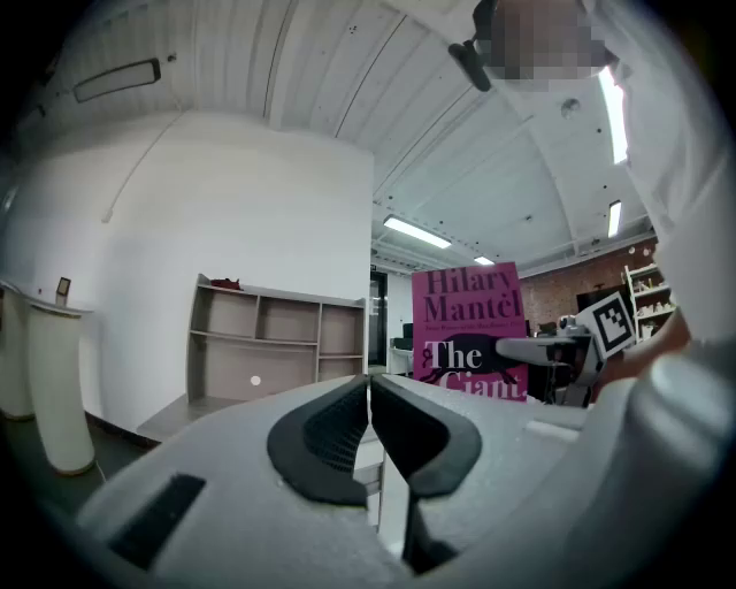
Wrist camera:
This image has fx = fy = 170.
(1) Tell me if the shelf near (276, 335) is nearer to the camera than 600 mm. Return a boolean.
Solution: False
